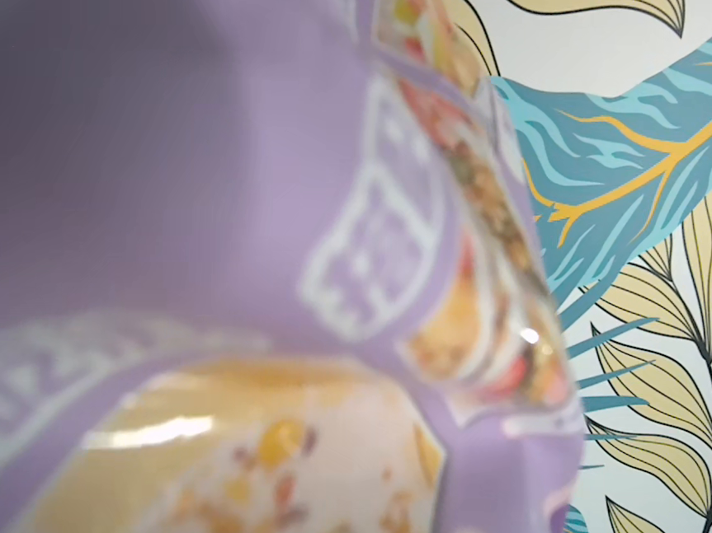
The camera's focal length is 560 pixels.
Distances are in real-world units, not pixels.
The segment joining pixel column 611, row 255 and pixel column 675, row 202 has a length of 78 mm.
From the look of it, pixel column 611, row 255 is 571 mm from the camera.
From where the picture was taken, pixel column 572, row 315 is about 604 mm away.
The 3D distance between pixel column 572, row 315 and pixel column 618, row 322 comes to 51 mm.
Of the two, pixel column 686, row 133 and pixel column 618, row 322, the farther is pixel column 618, row 322.
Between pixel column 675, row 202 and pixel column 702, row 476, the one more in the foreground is pixel column 675, row 202.
